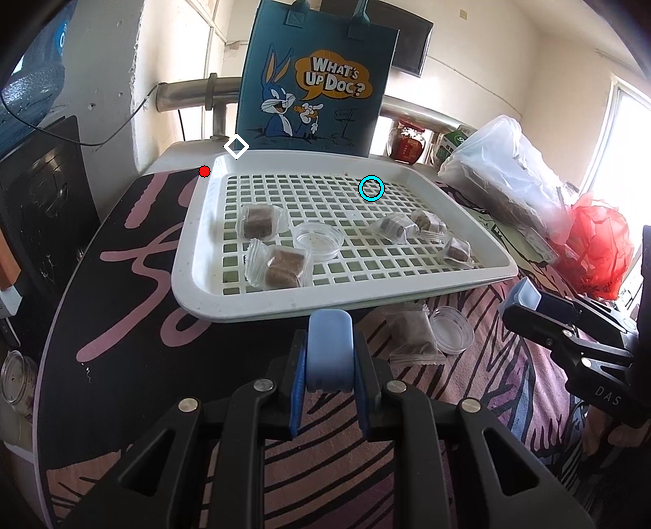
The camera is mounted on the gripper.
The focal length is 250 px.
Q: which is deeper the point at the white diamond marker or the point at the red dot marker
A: the point at the white diamond marker
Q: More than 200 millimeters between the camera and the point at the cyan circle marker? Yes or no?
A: yes
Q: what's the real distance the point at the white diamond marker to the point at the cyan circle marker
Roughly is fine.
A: 245 millimeters
